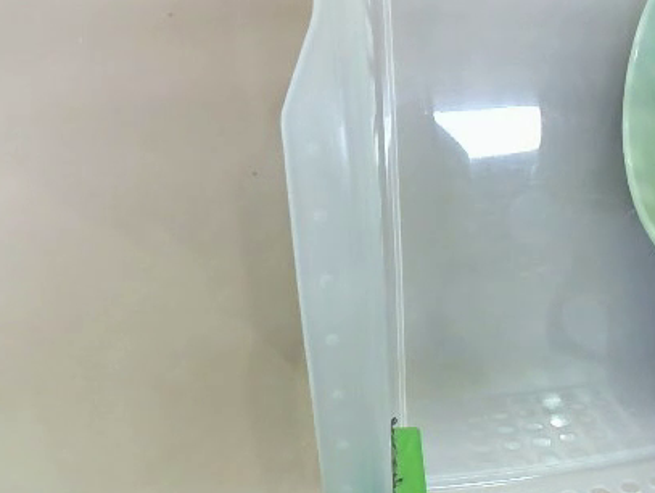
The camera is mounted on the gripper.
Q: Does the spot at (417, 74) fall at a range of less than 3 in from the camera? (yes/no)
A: No.
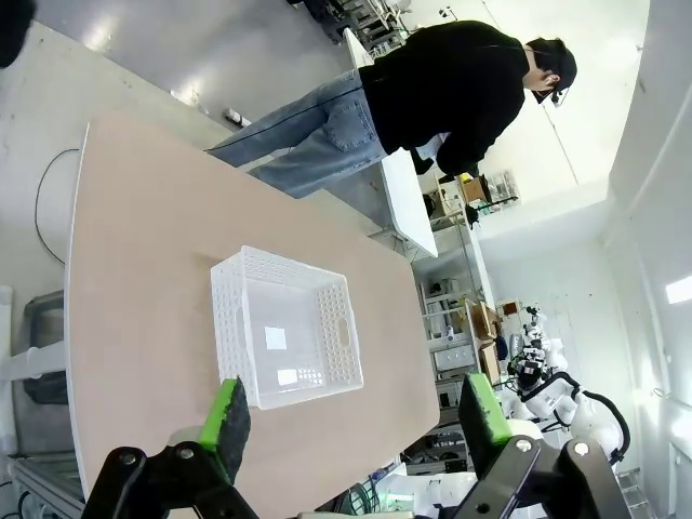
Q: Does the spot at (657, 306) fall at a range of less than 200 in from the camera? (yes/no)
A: Yes.
